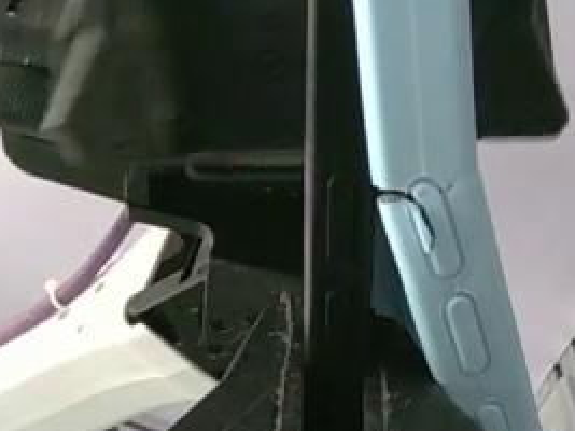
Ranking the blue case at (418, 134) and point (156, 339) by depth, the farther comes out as point (156, 339).
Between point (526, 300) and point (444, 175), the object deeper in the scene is point (526, 300).
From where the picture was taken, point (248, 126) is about 161 millimeters away.
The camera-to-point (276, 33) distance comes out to 150 millimeters.
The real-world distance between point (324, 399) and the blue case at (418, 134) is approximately 32 millimeters.
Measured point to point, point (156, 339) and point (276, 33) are 218 millimeters apart.
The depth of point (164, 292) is 330 millimeters.
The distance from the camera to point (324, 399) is 105 millimeters.
